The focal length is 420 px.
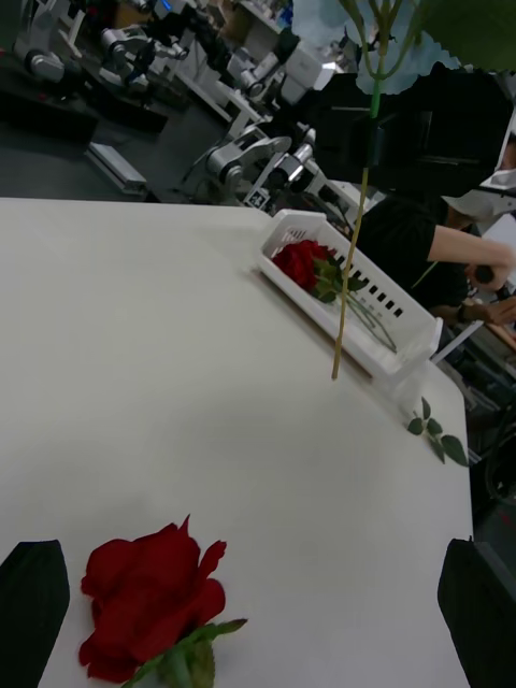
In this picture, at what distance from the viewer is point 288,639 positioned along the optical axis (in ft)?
1.031

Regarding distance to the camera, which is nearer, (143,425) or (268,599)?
(268,599)

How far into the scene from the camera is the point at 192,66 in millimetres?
5673

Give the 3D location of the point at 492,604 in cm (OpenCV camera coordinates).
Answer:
(4.7, 5.2, 8.3)

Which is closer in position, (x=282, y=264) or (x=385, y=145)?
(x=385, y=145)

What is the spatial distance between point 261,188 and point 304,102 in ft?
1.709

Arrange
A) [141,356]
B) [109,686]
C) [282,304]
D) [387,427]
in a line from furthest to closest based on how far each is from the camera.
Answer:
[282,304]
[387,427]
[141,356]
[109,686]

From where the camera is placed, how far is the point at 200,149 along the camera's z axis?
442.7 cm

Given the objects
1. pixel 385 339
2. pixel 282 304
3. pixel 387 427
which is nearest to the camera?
pixel 387 427

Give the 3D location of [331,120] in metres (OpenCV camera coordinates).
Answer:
(0.048, -0.141, 0.264)

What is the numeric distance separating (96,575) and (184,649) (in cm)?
6.5

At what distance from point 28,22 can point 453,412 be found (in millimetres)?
2899

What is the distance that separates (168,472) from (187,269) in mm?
368

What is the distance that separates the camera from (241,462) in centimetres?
41.8

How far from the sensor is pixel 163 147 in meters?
3.717

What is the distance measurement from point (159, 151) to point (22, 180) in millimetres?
1806

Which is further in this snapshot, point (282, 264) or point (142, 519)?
point (282, 264)

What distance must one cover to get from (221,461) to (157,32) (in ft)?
13.136

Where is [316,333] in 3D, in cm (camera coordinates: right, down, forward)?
(11.0, -1.9, 76.4)

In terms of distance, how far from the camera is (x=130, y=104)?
343.7 cm

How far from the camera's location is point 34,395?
0.335 m

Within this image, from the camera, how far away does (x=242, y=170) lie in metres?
2.170

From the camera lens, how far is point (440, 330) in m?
0.825
